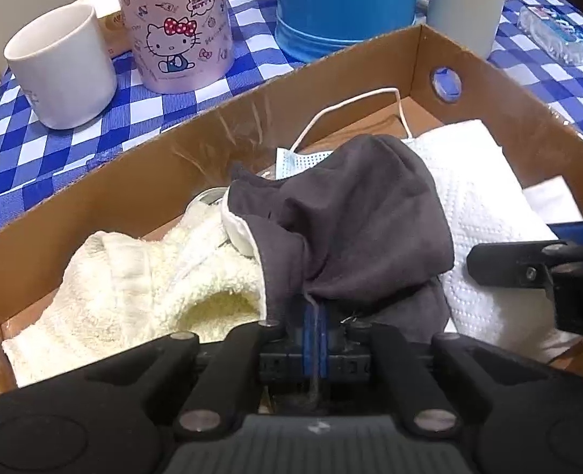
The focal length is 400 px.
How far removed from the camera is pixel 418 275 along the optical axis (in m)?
0.150

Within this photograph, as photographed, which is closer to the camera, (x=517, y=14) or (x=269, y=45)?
(x=269, y=45)

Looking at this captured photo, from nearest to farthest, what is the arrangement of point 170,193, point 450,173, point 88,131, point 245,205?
point 245,205 → point 450,173 → point 170,193 → point 88,131

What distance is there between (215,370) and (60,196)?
141 mm

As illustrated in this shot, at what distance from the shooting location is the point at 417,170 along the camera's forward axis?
0.526 feet

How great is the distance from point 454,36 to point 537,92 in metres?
0.091

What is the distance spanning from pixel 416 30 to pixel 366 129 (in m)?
0.077

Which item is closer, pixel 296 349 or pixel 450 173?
pixel 296 349

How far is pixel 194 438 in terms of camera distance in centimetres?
5.9

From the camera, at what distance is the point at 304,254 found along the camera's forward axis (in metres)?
0.155

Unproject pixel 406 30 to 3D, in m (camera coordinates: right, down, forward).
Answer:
(0.073, -0.132, 0.225)

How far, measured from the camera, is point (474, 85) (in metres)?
0.223

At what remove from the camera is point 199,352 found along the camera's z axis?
95 millimetres

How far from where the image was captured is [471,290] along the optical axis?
161 millimetres

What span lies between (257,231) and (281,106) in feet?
0.334

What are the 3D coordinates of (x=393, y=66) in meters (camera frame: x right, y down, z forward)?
(0.067, -0.113, 0.244)

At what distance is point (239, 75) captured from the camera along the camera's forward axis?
0.312 metres

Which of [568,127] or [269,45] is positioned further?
[269,45]

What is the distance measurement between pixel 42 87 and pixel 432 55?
28.6cm

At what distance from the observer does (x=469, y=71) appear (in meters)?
0.221

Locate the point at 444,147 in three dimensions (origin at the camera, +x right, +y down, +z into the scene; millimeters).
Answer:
(80, -46, 195)

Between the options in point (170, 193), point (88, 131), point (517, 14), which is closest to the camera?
point (170, 193)

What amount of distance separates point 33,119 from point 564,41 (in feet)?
1.736
